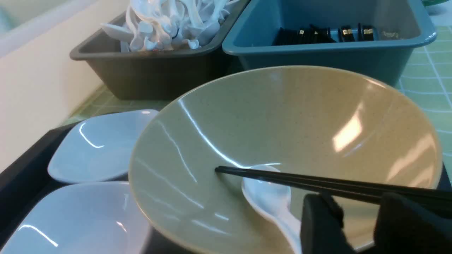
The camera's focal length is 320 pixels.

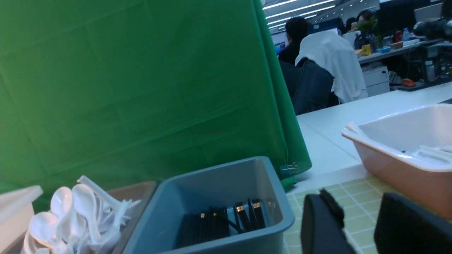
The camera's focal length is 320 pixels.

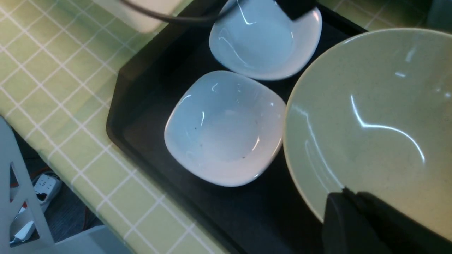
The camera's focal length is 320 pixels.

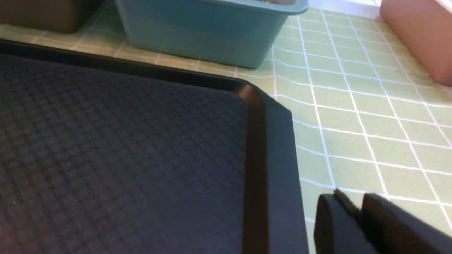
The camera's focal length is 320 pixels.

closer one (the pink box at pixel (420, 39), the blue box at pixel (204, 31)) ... The blue box
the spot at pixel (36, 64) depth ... 34.9 centimetres
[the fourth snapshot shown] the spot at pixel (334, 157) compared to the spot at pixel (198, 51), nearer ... The spot at pixel (334, 157)
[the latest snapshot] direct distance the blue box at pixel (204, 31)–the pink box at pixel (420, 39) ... 33.8 centimetres
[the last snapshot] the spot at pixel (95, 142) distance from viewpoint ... 28.1 centimetres
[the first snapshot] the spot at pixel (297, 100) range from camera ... 30.9 centimetres
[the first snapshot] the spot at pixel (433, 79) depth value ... 42.7 centimetres
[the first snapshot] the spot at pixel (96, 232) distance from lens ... 30.4 centimetres
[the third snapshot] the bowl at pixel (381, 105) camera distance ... 35.1 centimetres
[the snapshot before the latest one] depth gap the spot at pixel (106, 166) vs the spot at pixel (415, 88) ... 6.5 centimetres
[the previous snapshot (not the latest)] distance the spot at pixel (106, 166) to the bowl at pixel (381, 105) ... 32.7 centimetres
